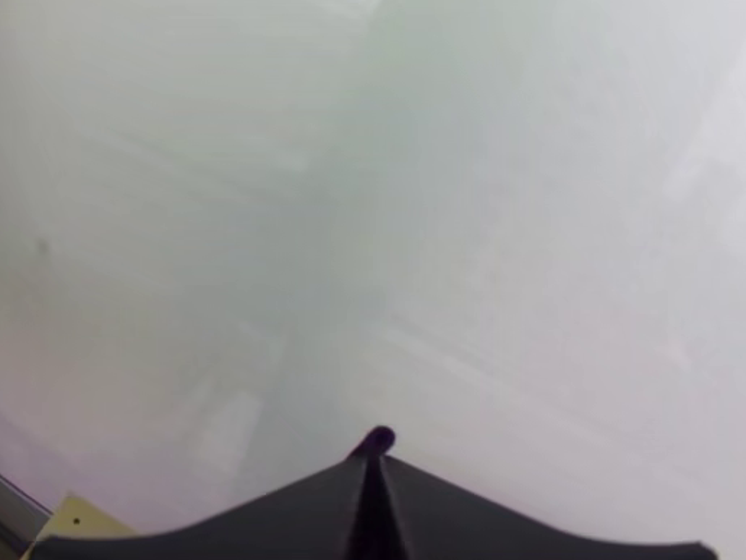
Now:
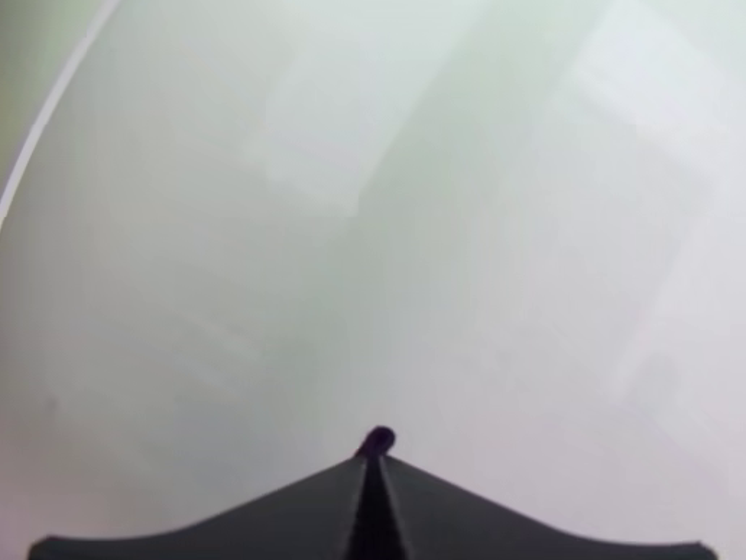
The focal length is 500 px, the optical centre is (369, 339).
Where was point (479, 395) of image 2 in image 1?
[640, 148]
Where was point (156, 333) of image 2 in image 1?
[155, 116]
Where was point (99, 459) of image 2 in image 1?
[113, 305]
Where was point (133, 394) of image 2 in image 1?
[139, 207]
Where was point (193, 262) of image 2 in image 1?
[191, 7]
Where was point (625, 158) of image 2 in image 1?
out of view
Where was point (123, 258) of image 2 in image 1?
[98, 34]
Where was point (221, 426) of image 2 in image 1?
[264, 224]
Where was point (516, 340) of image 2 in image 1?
[686, 71]
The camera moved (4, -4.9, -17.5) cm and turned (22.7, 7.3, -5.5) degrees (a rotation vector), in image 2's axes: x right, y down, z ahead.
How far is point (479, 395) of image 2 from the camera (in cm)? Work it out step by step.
Match in image 1: (640, 148)
Lens distortion: too large to triangulate
Depth by eye ≈ 51.7 cm
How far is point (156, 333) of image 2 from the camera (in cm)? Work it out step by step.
Match in image 1: (155, 116)
Lens distortion: too large to triangulate
Depth by eye ≈ 55.4 cm
